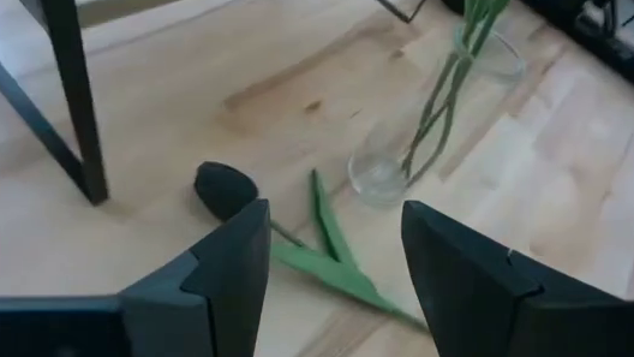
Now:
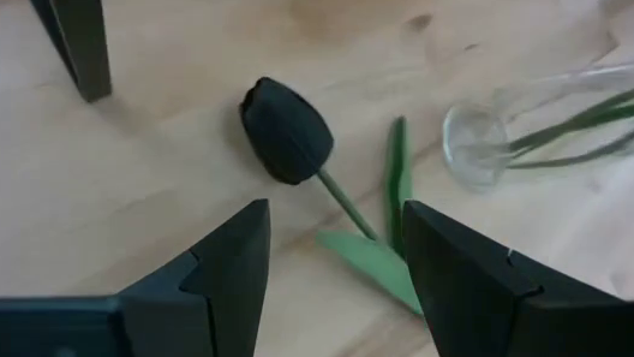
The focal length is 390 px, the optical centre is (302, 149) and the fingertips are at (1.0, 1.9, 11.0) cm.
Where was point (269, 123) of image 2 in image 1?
[210, 184]
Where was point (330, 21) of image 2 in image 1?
[247, 121]
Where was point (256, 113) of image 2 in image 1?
[203, 183]
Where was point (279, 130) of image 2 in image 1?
[217, 187]
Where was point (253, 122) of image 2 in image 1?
[203, 189]
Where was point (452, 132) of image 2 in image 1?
[355, 170]
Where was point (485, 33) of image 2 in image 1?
[364, 102]
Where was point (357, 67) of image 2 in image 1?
[273, 145]
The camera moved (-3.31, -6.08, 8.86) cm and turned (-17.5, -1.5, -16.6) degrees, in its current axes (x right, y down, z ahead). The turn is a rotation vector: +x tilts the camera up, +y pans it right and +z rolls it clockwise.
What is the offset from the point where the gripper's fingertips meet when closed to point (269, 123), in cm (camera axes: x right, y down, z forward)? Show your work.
In image 1: (210, 184)
Lens distortion: small
Without the rotation = (210, 184) rotated by (17.5, 1.5, 16.6) degrees = (229, 38)
Disparity in y = 38 - 123 = -85 px
Pixels from centre = 38 - 149 = -111 px
Depth = (focal length × move down - pixels from centre × move ahead) / disparity = (390 × (-6.08) - (-111) × 8.86) / (-85) = (-2371.2 - (-983.46)) / (-85) = -1387.74 / (-85) = 16.3 cm
Right of the camera = (x - centre x) × depth / focal length = (269 - 302) × 16.3 / 390 = -1.4 cm
Down from the camera = (y - centre y) × depth / focal length = (123 - 149) × 16.3 / 390 = -1.1 cm
From the fingertips = (right, down, depth) - fingertips = (-1.4, -1.1, 16.3) - (1.0, 1.9, 11.0) = (-2.4, -3.0, 5.3) cm
If I closed now, would that point be between the fingertips? no
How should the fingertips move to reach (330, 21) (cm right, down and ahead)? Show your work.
In image 1: (247, 121)
Lens distortion: small
Without the rotation = (247, 121) rotated by (17.5, 1.5, 16.6) degrees = (283, -18)
Disparity in x = 283 - 330 = -47 px
Pixels from centre = 283 - 302 = -19 px
Depth = (focal length × move right - pixels from centre × move ahead) / disparity = (390 × (-3.31) - (-19) × 8.86) / (-47) = (-1290.9 - (-168.34)) / (-47) = -1122.56 / (-47) = 23.9 cm
Right of the camera = (x - centre x) × depth / focal length = (330 - 302) × 23.9 / 390 = 1.7 cm
Down from the camera = (y - centre y) × depth / focal length = (21 - 149) × 23.9 / 390 = -7.8 cm
From the fingertips = (right, down, depth) - fingertips = (1.7, -7.8, 23.9) - (1.0, 1.9, 11.0) = (0.7, -9.7, 12.9) cm
If I closed now, would that point be between the fingertips? no
